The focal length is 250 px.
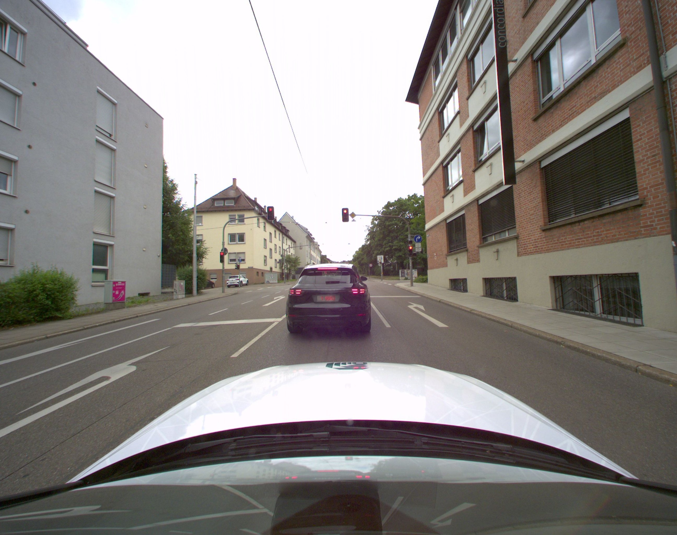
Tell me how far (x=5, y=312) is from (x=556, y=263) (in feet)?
55.3

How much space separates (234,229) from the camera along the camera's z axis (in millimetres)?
37833

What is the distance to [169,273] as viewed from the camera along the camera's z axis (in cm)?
1915

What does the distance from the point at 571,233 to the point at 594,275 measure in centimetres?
126

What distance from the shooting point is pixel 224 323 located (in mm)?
7601

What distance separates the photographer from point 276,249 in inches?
1981

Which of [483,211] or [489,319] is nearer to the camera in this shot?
[489,319]

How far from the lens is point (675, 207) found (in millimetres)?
4917

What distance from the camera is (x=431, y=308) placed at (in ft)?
31.2

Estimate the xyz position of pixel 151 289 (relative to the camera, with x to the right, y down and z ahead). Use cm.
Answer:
(-1281, 155, 1691)

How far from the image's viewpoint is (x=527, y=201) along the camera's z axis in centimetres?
888

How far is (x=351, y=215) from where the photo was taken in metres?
19.6

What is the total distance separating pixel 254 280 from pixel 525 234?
34897mm

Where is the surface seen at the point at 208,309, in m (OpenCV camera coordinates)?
(-5.96, 1.90, 11.22)

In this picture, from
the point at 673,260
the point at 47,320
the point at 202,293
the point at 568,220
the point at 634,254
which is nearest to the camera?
the point at 673,260

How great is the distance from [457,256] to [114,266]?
19468 mm

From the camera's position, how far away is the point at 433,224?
17971mm

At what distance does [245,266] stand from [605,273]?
1478 inches

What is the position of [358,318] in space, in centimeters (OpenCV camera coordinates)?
(33, 110, 544)

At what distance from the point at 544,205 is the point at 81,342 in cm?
1364

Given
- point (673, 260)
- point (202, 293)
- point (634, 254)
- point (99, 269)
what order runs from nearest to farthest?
point (673, 260) < point (634, 254) < point (99, 269) < point (202, 293)

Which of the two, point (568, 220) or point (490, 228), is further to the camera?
point (490, 228)

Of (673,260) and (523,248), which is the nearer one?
(673,260)
